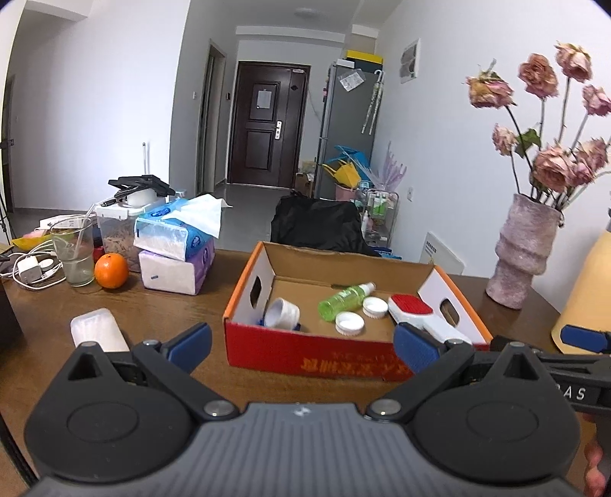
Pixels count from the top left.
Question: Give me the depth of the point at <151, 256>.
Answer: 40.5 centimetres

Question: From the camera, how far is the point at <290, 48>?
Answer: 372.0 centimetres

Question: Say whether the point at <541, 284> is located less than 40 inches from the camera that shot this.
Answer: yep

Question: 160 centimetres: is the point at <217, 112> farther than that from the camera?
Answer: yep

